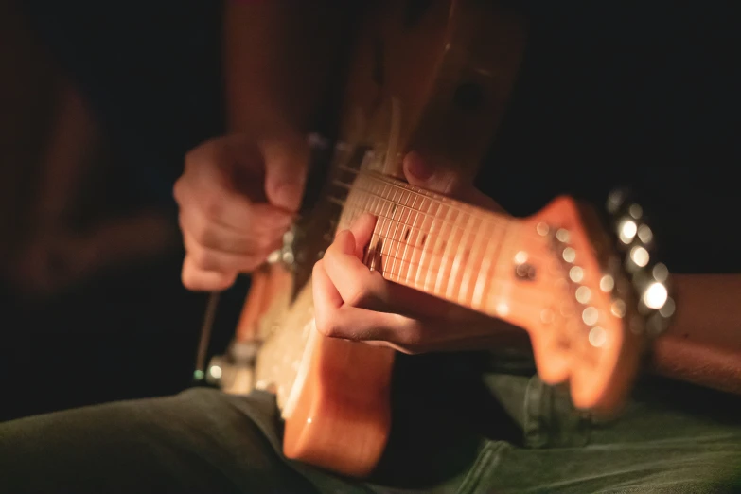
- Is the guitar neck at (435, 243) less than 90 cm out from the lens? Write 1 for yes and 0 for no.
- 1
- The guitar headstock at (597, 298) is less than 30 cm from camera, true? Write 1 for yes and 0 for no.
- 0
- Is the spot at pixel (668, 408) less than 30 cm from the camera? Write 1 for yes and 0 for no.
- 0
